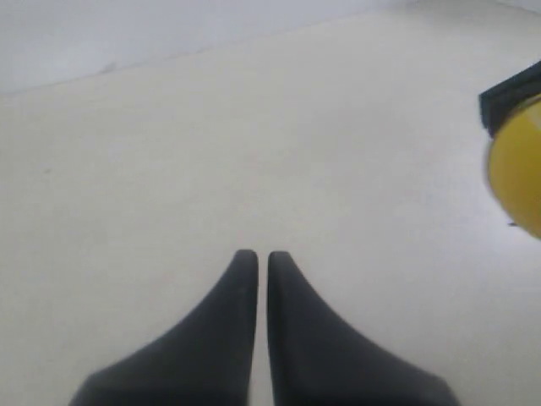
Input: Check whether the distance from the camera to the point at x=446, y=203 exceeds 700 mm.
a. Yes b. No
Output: b
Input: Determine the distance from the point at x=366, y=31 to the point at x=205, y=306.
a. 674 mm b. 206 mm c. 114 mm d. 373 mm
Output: a
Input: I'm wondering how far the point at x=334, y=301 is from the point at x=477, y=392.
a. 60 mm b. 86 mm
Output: b
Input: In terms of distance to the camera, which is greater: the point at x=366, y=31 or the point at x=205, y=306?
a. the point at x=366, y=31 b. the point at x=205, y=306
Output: a
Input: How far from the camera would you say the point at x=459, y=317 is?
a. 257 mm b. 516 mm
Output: a
